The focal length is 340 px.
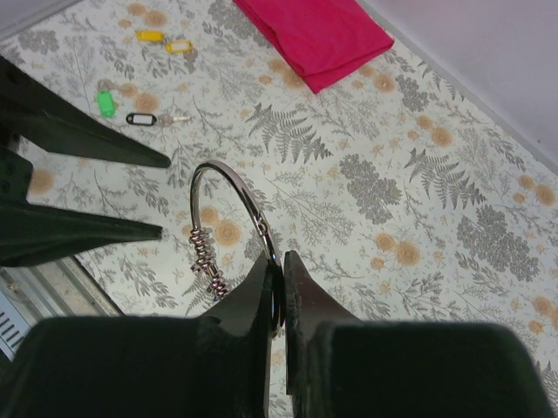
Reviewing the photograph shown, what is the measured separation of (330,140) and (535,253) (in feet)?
1.321

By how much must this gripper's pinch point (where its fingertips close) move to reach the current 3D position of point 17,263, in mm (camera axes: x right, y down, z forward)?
(-141, 9, 32)

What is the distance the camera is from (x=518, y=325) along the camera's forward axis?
536mm

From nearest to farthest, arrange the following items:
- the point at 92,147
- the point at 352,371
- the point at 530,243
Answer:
1. the point at 352,371
2. the point at 92,147
3. the point at 530,243

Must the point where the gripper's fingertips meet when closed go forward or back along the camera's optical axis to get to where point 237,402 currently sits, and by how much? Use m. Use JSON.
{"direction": "back", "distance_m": 0.100}

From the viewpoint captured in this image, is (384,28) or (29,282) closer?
(29,282)

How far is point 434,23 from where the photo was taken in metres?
0.642

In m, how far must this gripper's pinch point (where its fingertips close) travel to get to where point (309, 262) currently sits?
0.380

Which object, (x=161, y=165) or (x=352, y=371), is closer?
(x=352, y=371)

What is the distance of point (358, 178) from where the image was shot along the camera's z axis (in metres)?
0.577

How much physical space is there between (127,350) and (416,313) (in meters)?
0.554

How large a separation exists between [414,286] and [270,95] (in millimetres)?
401

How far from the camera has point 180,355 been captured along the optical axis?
0.032m

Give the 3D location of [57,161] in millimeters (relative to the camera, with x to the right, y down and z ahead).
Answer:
(-346, -79, 519)

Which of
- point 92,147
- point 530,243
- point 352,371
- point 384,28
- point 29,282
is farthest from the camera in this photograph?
point 384,28

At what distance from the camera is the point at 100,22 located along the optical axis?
0.603 m

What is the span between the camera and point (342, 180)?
0.571 metres

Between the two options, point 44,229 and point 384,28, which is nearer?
point 44,229

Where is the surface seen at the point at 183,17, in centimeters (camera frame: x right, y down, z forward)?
(-18.3, -36.3, 62.9)

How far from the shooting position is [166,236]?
1.662 ft

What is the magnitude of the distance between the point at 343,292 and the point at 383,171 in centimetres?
22.0

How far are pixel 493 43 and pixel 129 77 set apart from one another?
2.081 feet

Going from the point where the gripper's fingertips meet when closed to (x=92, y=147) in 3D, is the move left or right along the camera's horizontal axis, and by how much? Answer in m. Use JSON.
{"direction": "left", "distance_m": 0.101}

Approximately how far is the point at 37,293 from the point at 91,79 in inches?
13.80

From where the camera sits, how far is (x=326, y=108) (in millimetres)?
609

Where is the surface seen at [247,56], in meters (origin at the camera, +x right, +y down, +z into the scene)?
(-0.064, -0.287, 0.621)

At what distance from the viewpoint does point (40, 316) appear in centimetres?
45.3
